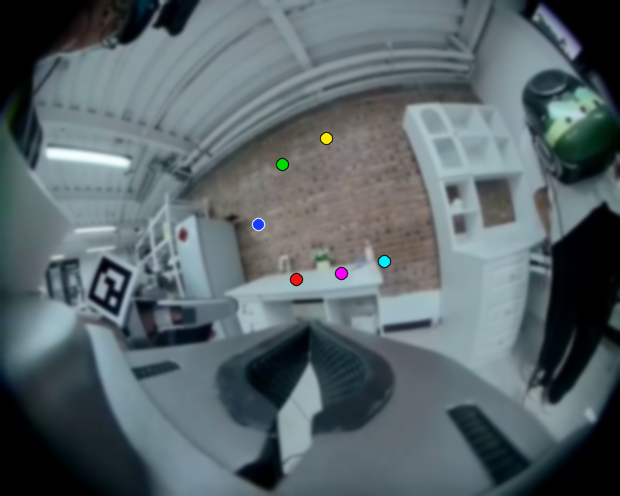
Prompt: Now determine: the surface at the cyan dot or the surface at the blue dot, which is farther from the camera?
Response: surface at the blue dot

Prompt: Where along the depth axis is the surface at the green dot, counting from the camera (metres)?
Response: 1.5

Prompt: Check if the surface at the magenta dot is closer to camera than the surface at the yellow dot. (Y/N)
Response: Y.

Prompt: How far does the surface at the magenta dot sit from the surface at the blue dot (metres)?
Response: 1.1

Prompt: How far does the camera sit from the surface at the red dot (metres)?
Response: 1.2

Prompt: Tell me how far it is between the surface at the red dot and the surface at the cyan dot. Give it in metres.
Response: 0.8

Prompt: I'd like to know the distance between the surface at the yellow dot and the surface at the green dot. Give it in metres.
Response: 0.5

